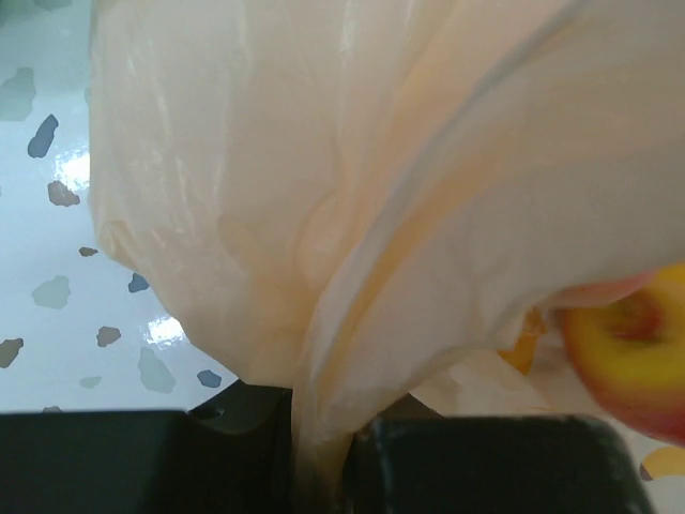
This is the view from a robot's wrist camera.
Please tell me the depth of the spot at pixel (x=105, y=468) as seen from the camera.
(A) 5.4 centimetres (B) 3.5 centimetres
B
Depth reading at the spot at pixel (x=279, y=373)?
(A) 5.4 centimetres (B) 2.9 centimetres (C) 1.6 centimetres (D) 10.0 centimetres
D
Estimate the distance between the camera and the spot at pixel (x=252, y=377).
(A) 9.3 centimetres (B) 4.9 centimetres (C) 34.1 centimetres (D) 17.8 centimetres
A
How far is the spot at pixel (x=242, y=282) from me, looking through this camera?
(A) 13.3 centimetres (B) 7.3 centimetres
A
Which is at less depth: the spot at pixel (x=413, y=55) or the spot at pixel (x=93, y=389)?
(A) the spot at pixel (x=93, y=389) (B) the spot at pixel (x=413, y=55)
B
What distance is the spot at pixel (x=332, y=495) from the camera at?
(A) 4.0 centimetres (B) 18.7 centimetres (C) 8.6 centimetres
C
